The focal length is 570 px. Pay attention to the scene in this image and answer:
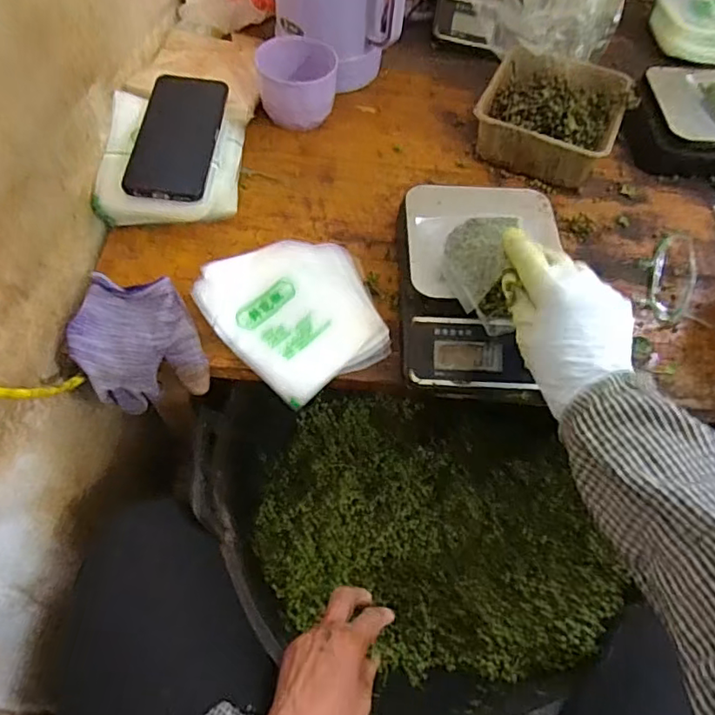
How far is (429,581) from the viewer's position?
624 millimetres

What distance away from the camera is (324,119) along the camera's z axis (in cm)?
68.9

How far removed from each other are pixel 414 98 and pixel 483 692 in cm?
69.0

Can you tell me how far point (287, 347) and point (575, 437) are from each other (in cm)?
25.4

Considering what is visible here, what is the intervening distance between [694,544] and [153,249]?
0.516 meters

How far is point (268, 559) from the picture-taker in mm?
597

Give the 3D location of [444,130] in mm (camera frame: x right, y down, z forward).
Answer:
(108, -282, 705)

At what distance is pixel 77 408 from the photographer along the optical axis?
552 mm

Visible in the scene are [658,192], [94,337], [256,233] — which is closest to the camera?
[94,337]

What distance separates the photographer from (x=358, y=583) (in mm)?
622

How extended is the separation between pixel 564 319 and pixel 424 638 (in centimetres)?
40.3

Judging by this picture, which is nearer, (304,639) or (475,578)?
(304,639)

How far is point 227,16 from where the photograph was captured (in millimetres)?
776

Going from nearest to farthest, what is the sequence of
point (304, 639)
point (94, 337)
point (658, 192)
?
point (304, 639) → point (94, 337) → point (658, 192)

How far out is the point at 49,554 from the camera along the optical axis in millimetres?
521

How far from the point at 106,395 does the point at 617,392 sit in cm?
41.3

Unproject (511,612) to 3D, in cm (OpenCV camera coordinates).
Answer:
(16.0, 26.4, 58.7)

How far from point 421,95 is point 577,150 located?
0.234 metres

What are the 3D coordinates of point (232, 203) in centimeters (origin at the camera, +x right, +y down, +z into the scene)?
(-13.1, -16.2, 59.6)

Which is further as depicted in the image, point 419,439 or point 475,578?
point 419,439

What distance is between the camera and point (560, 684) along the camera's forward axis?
0.533 m

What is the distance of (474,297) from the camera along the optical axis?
45.2cm

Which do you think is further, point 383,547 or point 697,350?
point 383,547
